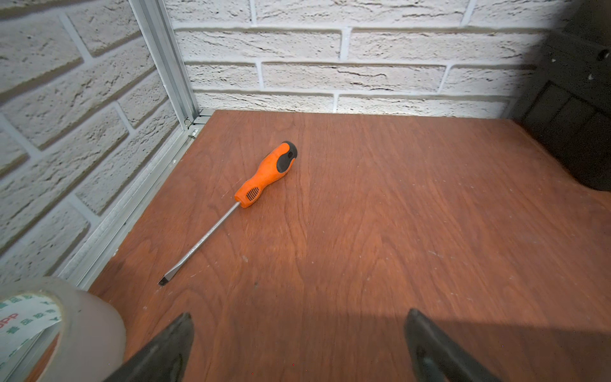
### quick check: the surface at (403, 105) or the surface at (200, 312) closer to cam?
The surface at (200, 312).

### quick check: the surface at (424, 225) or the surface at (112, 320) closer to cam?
The surface at (112, 320).

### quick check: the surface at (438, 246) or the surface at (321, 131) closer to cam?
The surface at (438, 246).

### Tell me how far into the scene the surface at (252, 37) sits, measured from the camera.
35.6 centimetres.

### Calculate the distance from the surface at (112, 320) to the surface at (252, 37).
39.3 centimetres.

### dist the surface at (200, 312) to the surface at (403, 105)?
43.7 centimetres.

